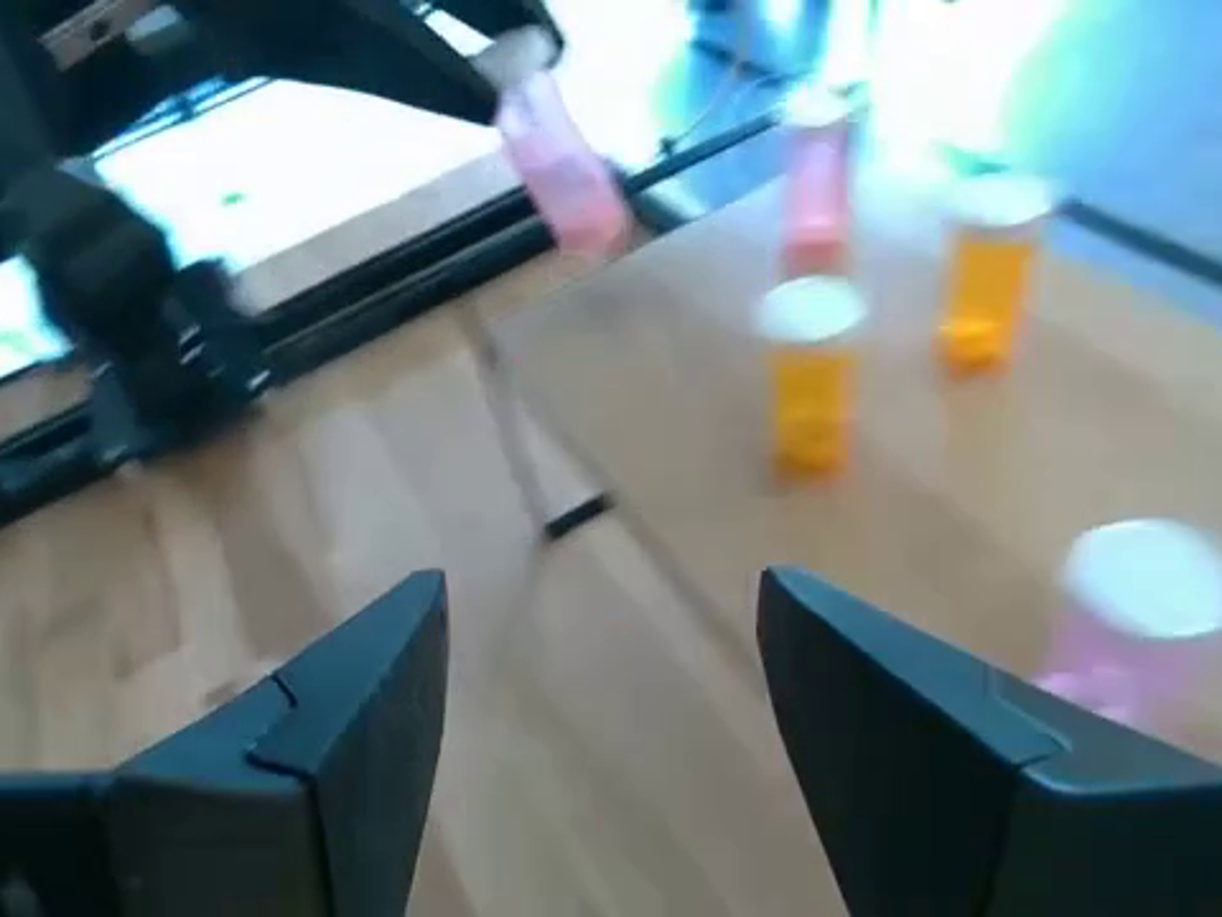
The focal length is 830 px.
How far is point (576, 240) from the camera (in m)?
0.252
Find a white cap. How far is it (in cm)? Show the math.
Position in the image: (813, 309)
Edges: (759, 309), (864, 309)
Size in the image = 864 - 759 = 105 px
Real size ≈ 2.8 cm
Distance = focal length · real size / size in the image = 830 · 2.8 / 105 = 22.1 cm
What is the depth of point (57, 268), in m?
0.489
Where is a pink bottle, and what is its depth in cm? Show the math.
Position in the image: (563, 174)
Edges: (515, 166), (582, 135)
Size in the image = √((582 - 515)² + (166 - 135)²) = 74 px
Real size ≈ 2.1 cm
Distance = focal length · real size / size in the image = 830 · 2.1 / 74 = 23.6 cm
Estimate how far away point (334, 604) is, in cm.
45.9
